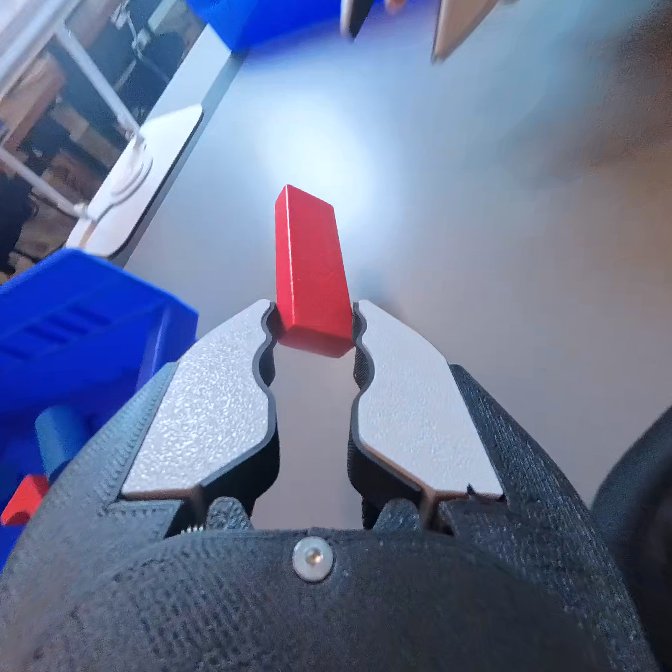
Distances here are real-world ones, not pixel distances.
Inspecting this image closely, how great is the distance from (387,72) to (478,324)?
9.29 inches

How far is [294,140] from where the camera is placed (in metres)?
0.294

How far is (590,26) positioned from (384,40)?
0.159 m

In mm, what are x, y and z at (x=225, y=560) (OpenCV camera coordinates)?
(-16, 33, 49)

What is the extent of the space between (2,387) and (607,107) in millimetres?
474

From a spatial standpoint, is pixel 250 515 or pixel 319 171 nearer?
pixel 250 515

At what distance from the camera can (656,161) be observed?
15.8 centimetres

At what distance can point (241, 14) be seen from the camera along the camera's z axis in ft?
1.246

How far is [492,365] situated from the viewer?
0.508 feet

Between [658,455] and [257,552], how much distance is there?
0.413 ft

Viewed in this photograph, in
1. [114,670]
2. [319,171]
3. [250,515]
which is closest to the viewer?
[114,670]

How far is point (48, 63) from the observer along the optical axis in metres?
1.259

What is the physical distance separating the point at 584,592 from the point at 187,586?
58 millimetres

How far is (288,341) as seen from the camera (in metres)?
0.129

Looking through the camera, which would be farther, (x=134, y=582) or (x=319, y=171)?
(x=319, y=171)

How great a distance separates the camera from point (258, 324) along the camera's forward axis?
4.31 inches

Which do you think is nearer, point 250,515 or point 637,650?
point 637,650

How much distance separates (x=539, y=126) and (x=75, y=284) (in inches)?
10.77

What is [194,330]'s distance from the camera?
21.0 cm

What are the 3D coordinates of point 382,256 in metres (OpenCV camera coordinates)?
(0.027, -0.049, 0.204)

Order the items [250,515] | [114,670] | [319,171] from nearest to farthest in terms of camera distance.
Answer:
[114,670] < [250,515] < [319,171]

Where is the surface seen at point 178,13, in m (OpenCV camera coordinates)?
(-0.927, -1.899, 1.873)

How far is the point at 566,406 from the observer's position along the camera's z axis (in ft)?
0.453
